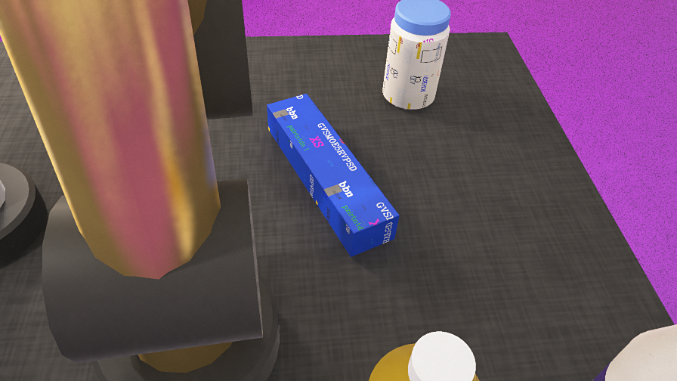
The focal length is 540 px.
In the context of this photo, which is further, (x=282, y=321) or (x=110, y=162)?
(x=282, y=321)

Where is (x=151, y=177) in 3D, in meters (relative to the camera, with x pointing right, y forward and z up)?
(-0.087, 0.251, 0.006)

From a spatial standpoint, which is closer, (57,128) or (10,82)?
(57,128)

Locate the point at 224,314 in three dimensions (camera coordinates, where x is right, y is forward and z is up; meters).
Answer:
(-0.064, 0.303, -0.070)

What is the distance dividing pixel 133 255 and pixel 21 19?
12.5 cm

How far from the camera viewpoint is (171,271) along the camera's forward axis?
29.0 centimetres

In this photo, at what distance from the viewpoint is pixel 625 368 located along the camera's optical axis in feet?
0.893

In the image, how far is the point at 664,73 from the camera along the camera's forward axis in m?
1.811

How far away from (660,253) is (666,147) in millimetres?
421

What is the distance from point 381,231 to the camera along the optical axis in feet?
1.552

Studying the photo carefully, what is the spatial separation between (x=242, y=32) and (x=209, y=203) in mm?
100

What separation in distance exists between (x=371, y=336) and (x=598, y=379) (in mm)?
174

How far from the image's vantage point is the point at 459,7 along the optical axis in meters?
2.044

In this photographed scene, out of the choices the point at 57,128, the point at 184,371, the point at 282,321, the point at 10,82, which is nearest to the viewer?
the point at 57,128

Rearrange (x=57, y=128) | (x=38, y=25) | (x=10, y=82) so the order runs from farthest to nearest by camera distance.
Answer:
(x=10, y=82), (x=57, y=128), (x=38, y=25)

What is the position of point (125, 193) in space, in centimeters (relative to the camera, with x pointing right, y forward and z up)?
(-10.0, 25.1, -0.2)

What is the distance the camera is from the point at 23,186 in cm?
47.2

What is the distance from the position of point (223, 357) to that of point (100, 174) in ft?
0.600

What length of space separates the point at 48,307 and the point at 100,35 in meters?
0.157

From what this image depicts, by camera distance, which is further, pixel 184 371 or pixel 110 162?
pixel 184 371

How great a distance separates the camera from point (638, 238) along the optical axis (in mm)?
1327

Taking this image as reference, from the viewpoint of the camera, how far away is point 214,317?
302 millimetres

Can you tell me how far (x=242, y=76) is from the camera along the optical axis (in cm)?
31.8
